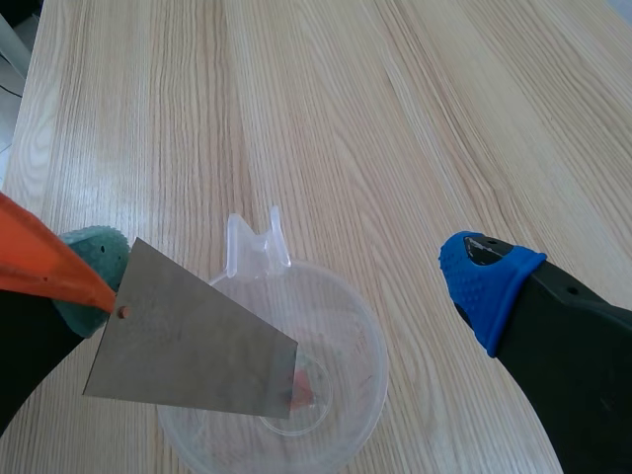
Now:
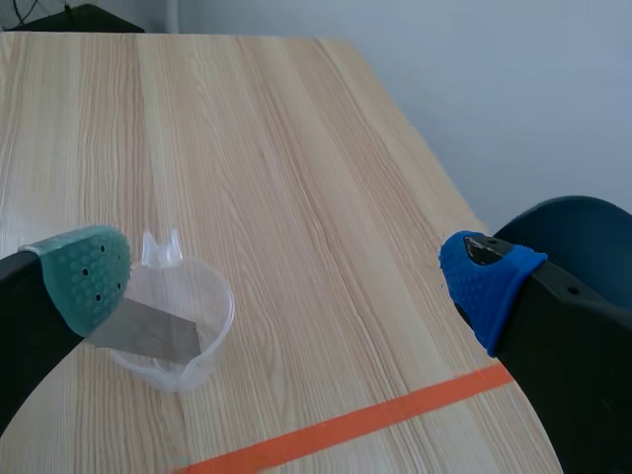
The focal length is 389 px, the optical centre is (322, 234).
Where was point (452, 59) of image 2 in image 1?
out of view
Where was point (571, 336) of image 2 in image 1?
on the gripper
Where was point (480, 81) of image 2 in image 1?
out of view
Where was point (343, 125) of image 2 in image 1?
[504, 26]
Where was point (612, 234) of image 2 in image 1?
out of view
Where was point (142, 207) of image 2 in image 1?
[231, 168]
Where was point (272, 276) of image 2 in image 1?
[418, 267]
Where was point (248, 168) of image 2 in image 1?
[370, 101]
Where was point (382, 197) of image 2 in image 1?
[582, 134]
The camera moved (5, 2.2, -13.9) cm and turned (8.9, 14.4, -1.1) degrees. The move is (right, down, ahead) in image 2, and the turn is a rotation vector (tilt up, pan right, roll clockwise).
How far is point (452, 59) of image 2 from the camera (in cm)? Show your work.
Same point in image 1: out of view, so can't triangulate
Depth by eye ≈ 77.8 cm
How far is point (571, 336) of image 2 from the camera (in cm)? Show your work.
Same point in image 1: it moves with the camera, so can't triangulate
Depth by eye ≈ 7.4 cm
